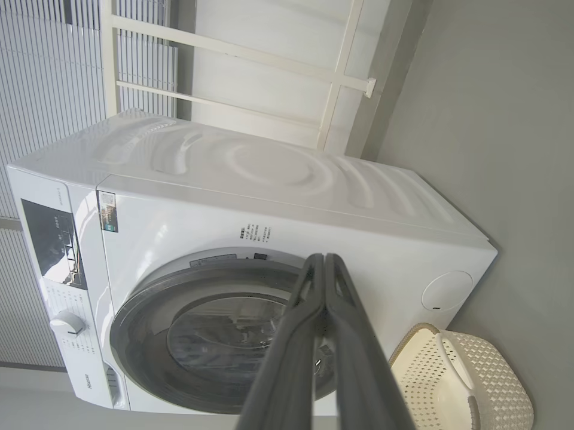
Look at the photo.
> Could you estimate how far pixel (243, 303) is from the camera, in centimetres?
~49.3cm
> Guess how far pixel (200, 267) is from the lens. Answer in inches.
~16.9in
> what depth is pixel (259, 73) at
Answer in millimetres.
~1068mm
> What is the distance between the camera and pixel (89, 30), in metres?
~1.058m
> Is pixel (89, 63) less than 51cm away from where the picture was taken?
no
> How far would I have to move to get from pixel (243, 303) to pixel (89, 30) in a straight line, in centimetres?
~115.5cm
